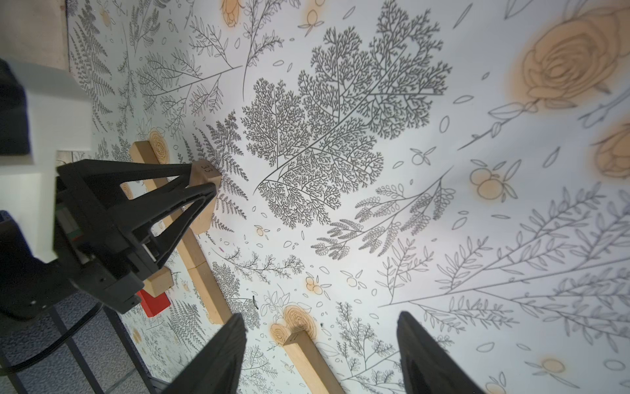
<question>Please report the distance between the lens and pixel 282,104. (Unit: centimetres)</question>
<answer>About 15.6 cm</answer>
<question>How far away from the viewer does pixel 357,37 sit? (Unit: centimetres)</question>
<answer>About 12.1 cm</answer>
<question>is pixel 113,72 more distant from the lens than pixel 269,236
Write 1 for yes and 0 for no.</question>
<answer>1</answer>
<question>I want to know how far pixel 89,338 is from the camera. (Unit: centimetres)</question>
<answer>About 59.1 cm</answer>
<question>How much further from the lens than pixel 452,73 is pixel 315,264? (Unit: centimetres)</question>
<answer>About 8.0 cm</answer>
<question>Please determine how far apart pixel 269,236 and pixel 113,72 are. (Unit: centimetres)</question>
<answer>About 26.5 cm</answer>
<question>How far is pixel 89,338 away from pixel 282,104? (Unit: centimetres)</question>
<answer>About 84.1 cm</answer>
